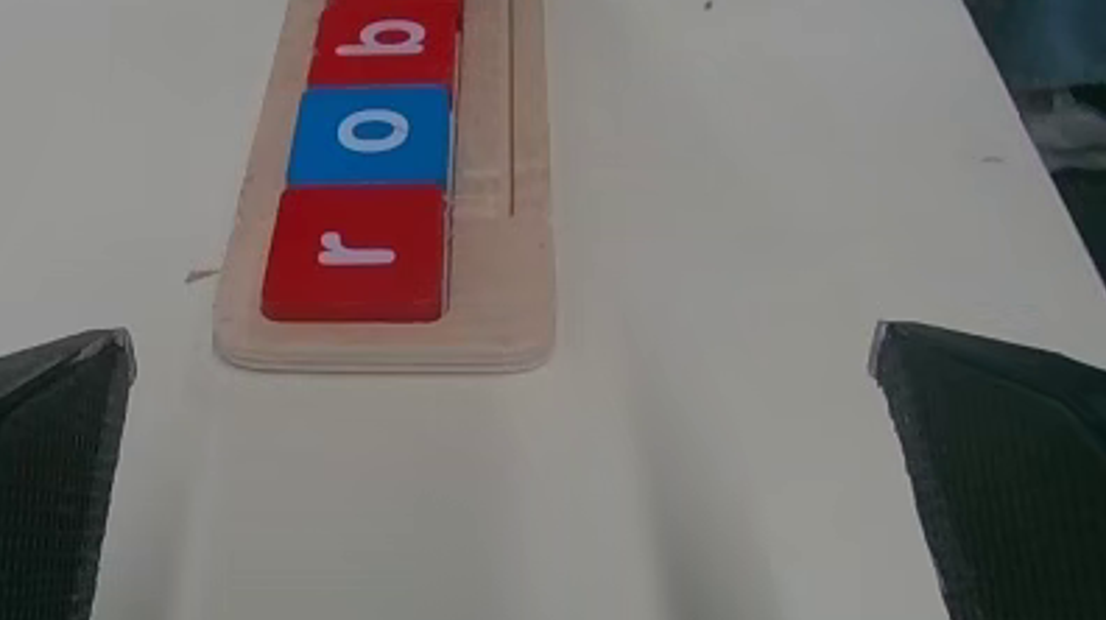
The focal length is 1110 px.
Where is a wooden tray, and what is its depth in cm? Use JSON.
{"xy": [498, 328], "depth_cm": 18.9}
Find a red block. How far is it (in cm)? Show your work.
Position in the image: (361, 255)
Edge pixels: (269, 255), (445, 255)
Size in the image = 445 - 269 = 176 px
Physical size ≈ 3.1 cm
Distance from the camera = focal length * physical size / size in the image = 1110 * 3.1 / 176 = 19.6 cm
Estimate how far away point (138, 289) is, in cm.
20.7
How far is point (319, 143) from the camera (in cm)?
21.9
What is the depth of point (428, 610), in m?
0.157
